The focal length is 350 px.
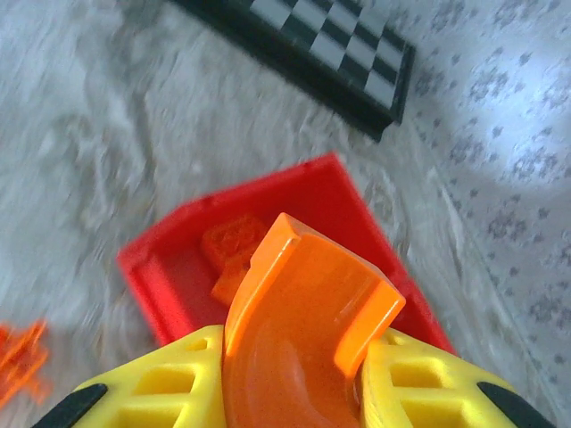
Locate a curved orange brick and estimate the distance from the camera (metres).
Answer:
(308, 304), 0.085 metres

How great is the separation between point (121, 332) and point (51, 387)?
4.9 cm

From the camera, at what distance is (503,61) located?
42.6 cm

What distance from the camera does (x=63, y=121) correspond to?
11.02 inches

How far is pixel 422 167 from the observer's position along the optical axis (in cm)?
47.8

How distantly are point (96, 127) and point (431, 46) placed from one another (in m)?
0.454

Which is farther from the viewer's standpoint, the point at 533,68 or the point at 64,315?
the point at 533,68

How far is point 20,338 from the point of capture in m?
0.199

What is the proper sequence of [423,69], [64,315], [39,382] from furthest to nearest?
[423,69]
[64,315]
[39,382]

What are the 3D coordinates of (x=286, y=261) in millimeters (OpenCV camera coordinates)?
(0, 11, 81)

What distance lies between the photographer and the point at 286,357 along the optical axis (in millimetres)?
85

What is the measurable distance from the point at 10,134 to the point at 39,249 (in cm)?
9.4

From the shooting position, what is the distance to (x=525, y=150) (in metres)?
0.423

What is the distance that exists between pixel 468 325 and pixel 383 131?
26.4cm

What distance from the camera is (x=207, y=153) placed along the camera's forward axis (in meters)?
0.330

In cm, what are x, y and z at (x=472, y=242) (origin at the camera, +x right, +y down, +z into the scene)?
(24.9, 3.8, 46.5)

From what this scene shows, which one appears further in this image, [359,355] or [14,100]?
[14,100]

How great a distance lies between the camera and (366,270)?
87 millimetres
